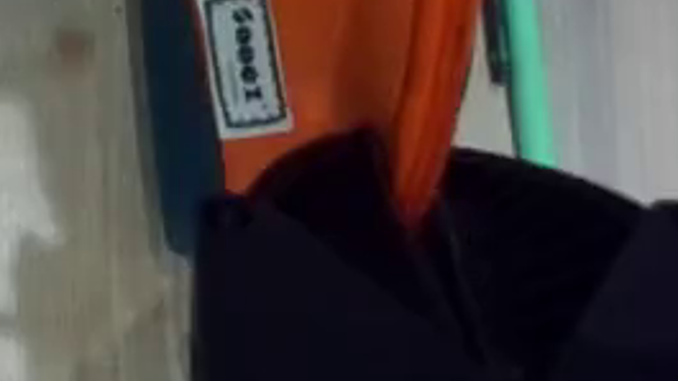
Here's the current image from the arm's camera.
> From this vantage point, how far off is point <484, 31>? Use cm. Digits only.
29.2
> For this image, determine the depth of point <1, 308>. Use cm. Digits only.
24.7
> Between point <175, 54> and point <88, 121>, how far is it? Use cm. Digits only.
3.1
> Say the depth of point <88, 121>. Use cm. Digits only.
25.2
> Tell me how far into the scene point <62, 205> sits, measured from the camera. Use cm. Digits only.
25.1
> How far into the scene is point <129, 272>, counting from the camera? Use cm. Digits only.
25.8
